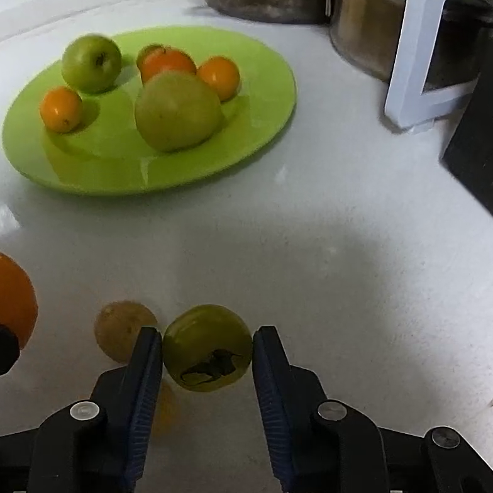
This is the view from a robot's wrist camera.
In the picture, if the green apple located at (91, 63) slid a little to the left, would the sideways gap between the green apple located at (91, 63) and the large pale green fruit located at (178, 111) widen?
yes

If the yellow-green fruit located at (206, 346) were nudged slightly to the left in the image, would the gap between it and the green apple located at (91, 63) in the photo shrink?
yes

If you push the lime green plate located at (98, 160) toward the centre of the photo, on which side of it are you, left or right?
left

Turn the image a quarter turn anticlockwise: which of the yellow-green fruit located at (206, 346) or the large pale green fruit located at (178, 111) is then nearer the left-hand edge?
the large pale green fruit

